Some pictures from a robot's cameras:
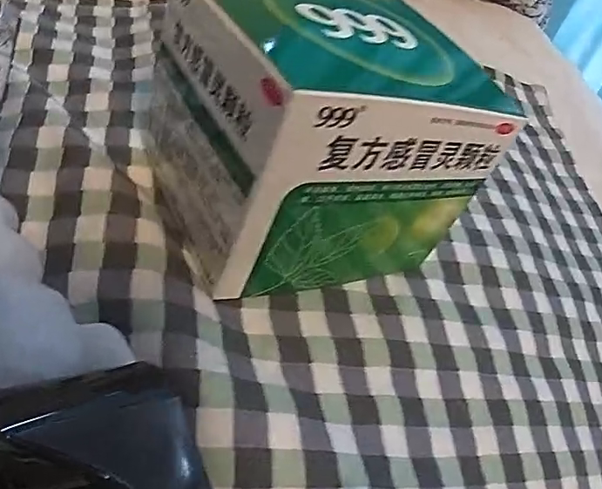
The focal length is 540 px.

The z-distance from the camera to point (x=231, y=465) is 4.9 inches.
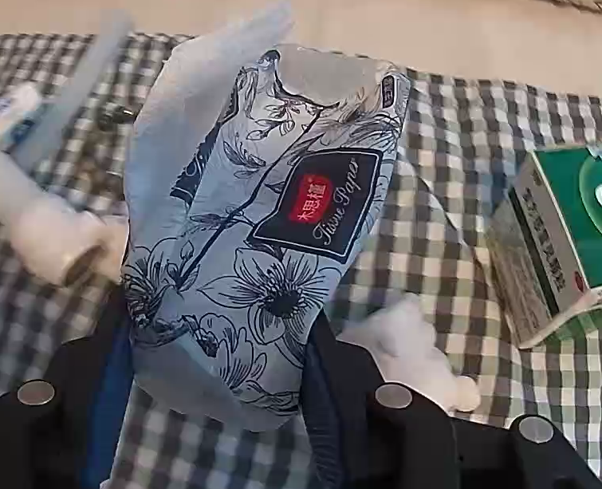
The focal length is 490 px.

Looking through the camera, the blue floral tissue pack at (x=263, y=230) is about 4.4 inches away.
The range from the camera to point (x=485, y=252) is 11.0 inches.
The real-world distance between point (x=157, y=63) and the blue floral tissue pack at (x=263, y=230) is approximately 11.4 inches.
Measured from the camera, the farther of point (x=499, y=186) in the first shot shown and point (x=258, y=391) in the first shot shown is point (x=499, y=186) in the first shot shown.
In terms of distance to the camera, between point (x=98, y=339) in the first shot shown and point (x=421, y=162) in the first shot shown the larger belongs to point (x=421, y=162) in the first shot shown.
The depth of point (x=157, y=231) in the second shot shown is 4.3 inches.
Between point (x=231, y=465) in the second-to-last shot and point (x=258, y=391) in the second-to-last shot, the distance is 0.9 inches.
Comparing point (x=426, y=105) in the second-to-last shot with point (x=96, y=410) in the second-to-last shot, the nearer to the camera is point (x=96, y=410) in the second-to-last shot.
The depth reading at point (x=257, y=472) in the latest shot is 8.8 inches.
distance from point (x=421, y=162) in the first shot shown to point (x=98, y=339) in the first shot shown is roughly 3.9 inches
